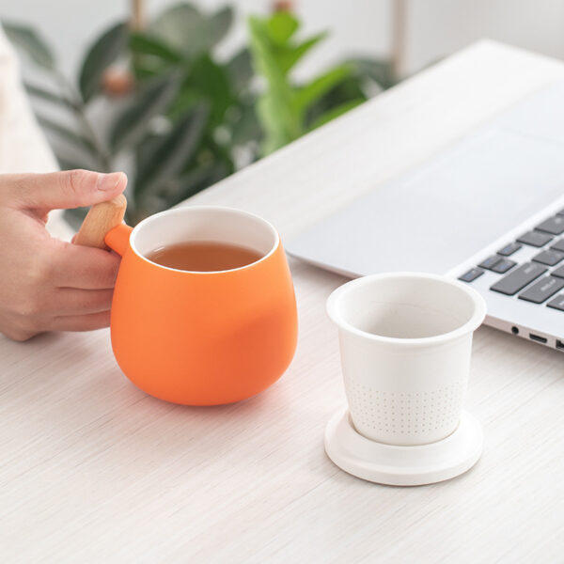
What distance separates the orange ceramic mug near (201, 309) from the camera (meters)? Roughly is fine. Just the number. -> 0.70
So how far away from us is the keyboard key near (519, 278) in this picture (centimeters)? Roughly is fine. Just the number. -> 80
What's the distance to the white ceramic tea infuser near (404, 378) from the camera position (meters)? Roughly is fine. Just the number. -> 0.67
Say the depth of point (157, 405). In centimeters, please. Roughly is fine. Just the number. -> 75
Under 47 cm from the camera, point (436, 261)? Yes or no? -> no
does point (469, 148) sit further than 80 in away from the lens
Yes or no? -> no
